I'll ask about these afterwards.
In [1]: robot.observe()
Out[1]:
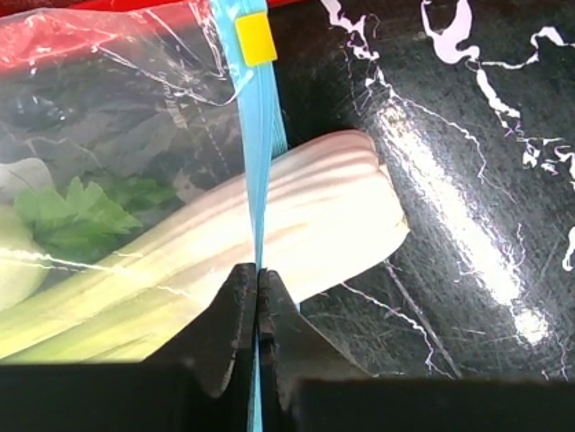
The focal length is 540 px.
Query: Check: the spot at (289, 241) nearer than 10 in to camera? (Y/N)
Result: Y
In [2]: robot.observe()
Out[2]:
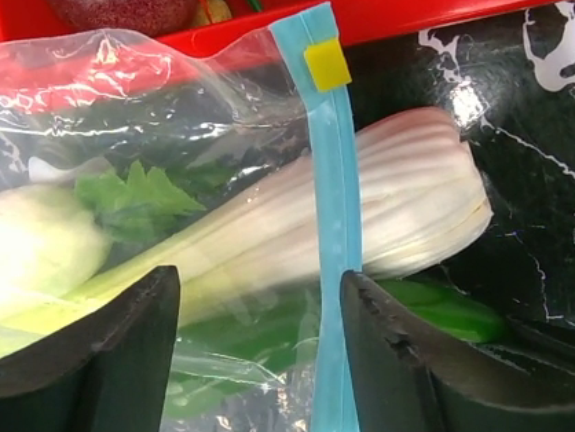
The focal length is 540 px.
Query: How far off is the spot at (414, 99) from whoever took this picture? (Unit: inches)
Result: around 8.6 in
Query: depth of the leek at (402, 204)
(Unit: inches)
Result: around 7.2 in
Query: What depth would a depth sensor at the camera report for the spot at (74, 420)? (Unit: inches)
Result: around 3.0 in
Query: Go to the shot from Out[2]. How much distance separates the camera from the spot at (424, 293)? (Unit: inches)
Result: around 7.8 in
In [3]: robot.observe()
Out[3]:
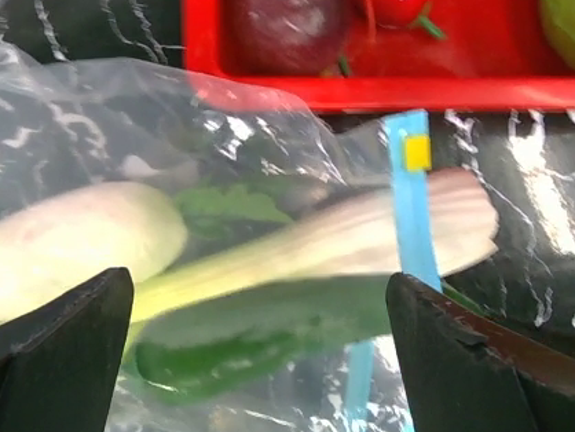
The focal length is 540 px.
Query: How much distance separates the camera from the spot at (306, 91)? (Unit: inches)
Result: around 9.0 in
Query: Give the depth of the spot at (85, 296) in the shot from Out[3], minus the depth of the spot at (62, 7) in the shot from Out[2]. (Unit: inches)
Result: -2.1 in
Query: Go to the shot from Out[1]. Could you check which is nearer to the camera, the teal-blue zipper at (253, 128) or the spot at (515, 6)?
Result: the teal-blue zipper at (253, 128)
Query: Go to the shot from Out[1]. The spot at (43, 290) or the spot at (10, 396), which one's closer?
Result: the spot at (10, 396)
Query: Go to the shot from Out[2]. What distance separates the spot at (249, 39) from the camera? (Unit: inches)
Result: around 5.8 in
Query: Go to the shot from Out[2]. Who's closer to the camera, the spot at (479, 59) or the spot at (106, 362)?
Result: the spot at (106, 362)
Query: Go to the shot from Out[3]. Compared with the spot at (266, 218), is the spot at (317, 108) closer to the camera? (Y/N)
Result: Y
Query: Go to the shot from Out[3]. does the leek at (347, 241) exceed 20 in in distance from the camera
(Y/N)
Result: N
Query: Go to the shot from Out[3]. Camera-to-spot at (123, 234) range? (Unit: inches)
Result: around 10.0 in
